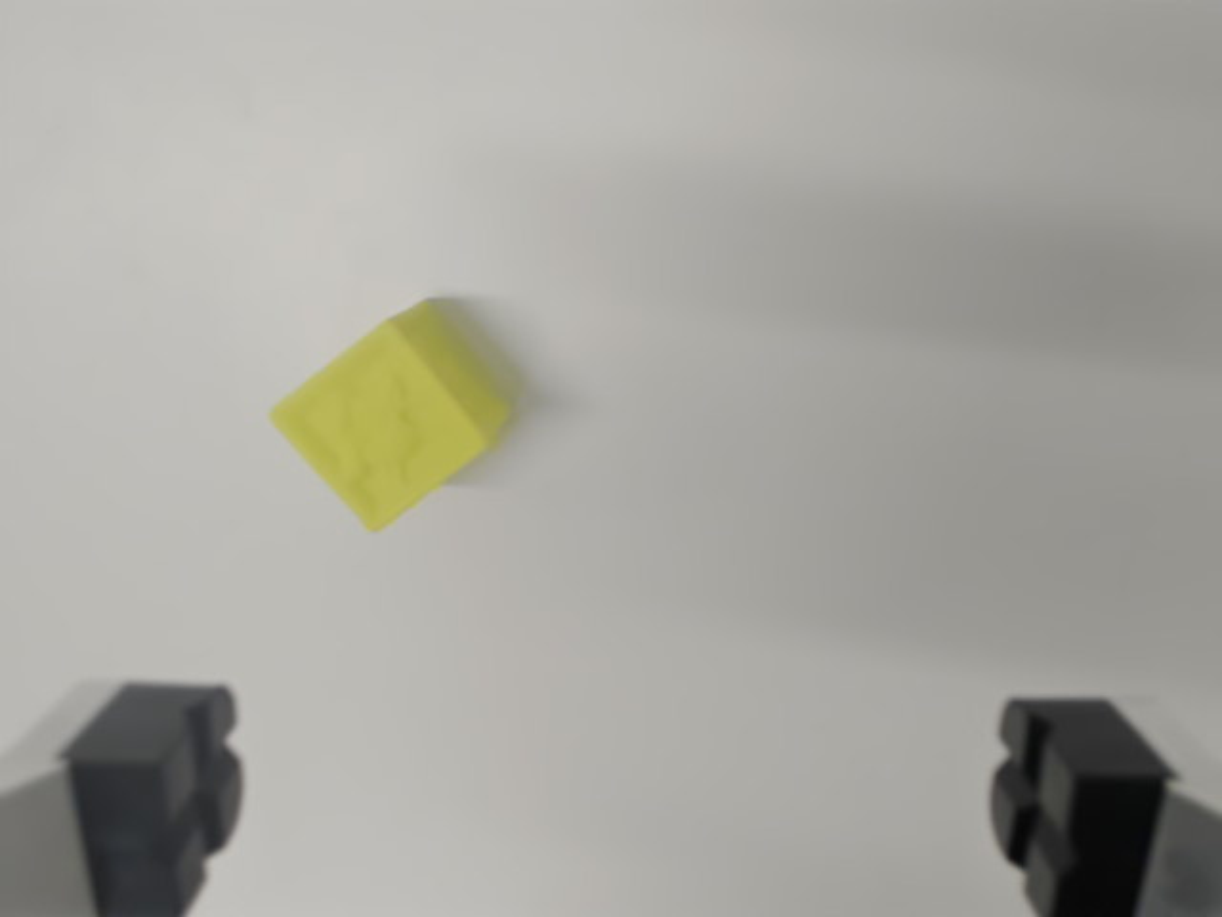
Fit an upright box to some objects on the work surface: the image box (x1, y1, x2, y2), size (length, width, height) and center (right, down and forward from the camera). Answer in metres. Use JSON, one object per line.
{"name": "yellow cube", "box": [271, 302, 510, 531], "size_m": [0.059, 0.054, 0.052], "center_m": [-0.075, -0.019, 0.353]}

